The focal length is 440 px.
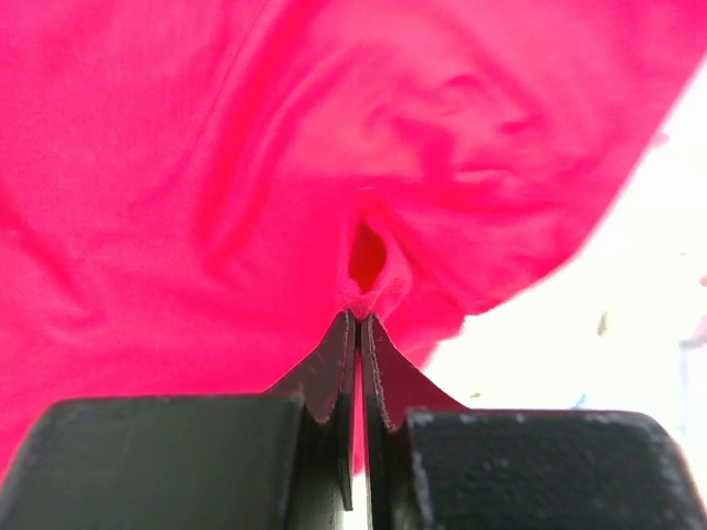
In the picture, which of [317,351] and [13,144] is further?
[13,144]

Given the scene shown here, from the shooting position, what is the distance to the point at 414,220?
0.196m

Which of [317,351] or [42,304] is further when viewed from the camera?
[42,304]

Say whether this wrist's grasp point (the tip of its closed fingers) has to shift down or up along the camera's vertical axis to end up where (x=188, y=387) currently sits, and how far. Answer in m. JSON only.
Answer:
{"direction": "down", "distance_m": 0.040}

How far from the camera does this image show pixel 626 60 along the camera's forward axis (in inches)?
7.85

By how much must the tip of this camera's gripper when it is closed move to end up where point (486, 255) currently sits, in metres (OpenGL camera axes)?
(0.057, 0.025, -0.047)

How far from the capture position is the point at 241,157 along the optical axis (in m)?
0.200

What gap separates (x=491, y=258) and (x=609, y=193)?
69mm

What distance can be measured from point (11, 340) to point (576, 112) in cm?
28.8

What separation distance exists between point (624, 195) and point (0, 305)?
30.7cm

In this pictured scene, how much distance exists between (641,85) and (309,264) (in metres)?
0.178

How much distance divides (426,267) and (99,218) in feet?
0.502

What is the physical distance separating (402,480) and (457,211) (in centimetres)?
16.9

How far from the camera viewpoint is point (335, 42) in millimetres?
190

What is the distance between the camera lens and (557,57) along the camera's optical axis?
7.80 inches

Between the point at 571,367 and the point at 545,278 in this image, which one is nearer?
the point at 545,278

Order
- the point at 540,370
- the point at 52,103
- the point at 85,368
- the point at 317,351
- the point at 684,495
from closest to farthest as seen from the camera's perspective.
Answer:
the point at 684,495
the point at 317,351
the point at 52,103
the point at 85,368
the point at 540,370

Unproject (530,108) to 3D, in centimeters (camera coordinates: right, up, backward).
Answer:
(7.7, 7.5, -19.8)

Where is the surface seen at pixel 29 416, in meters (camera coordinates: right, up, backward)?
(-0.163, -0.071, -0.209)

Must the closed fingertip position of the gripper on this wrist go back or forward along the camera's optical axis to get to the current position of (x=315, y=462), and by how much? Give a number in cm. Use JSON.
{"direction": "back", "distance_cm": 9.9}

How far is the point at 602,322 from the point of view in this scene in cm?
23.2

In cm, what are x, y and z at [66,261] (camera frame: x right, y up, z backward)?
(-13.8, 0.5, -20.1)

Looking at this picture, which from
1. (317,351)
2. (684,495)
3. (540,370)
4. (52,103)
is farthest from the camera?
(540,370)

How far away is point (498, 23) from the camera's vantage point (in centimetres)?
19.3

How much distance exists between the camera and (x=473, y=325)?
0.749 ft

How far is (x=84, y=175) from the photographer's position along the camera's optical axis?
0.197 m

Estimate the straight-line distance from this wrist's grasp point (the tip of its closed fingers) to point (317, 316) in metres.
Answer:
0.070
